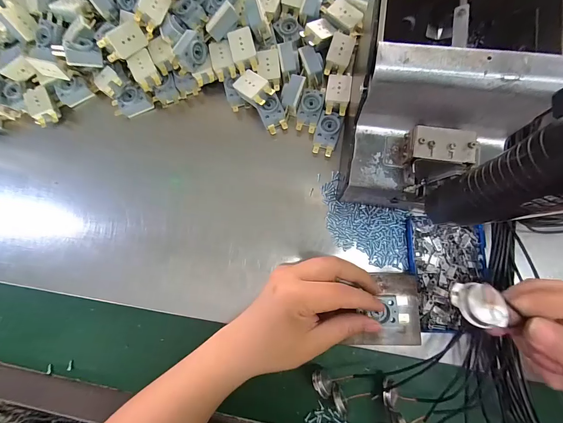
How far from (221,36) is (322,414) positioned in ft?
1.425

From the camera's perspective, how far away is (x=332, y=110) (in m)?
0.312

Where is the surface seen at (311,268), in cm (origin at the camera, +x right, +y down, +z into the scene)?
(2.5, 4.7, 22.9)

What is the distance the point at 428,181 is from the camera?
22.6 cm

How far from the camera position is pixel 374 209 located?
29.9cm

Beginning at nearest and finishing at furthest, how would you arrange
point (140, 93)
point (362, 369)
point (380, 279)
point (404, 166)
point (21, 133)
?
point (404, 166)
point (380, 279)
point (362, 369)
point (140, 93)
point (21, 133)

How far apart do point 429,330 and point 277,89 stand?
30.5cm

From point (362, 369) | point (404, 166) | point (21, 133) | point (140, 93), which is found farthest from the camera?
point (21, 133)

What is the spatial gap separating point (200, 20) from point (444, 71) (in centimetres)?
28.4

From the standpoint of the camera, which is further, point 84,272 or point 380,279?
point 84,272

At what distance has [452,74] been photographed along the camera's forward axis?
0.172 meters

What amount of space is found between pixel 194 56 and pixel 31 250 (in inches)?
12.06

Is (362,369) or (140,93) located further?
(140,93)

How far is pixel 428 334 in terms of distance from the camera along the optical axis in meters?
0.292

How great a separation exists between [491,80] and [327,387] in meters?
0.293

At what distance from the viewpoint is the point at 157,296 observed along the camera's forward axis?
390 millimetres

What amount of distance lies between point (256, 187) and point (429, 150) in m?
0.289

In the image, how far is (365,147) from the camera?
235mm

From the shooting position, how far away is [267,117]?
317 millimetres

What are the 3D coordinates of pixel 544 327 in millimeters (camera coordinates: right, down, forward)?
(163, 72, 171)

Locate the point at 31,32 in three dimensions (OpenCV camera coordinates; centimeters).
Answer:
(-30.7, -22.0, 33.9)

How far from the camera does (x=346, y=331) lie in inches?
9.01
